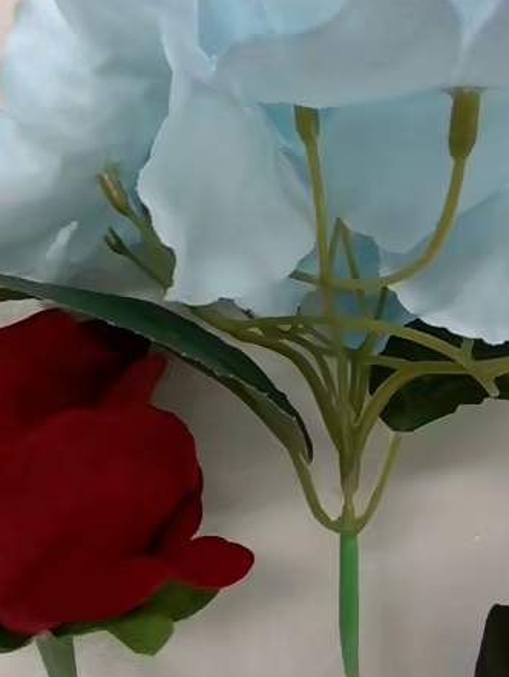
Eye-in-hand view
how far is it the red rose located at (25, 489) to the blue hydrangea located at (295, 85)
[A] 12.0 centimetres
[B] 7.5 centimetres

[B] 7.5 centimetres

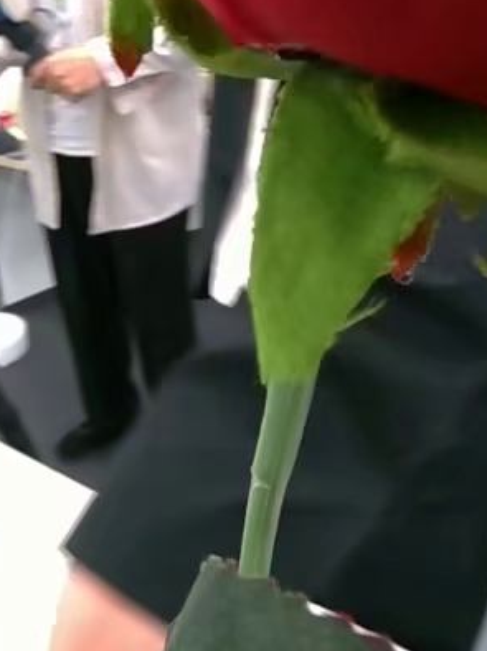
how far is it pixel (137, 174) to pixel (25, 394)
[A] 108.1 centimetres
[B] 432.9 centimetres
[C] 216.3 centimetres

[A] 108.1 centimetres

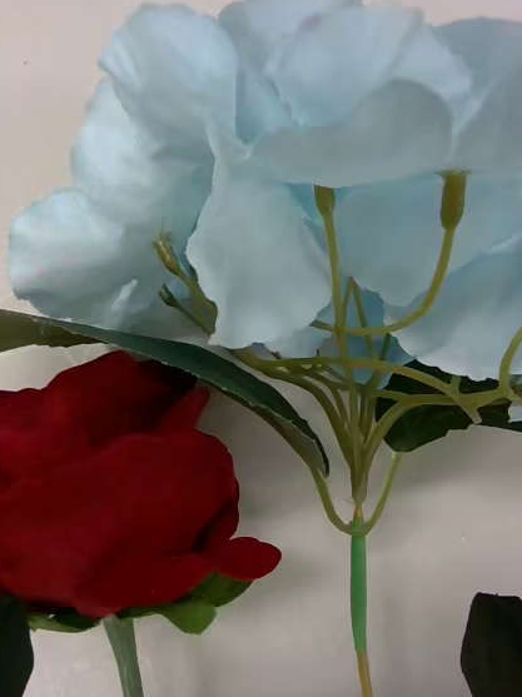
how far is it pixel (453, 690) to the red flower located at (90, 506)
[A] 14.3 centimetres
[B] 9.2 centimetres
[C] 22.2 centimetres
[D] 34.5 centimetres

[A] 14.3 centimetres

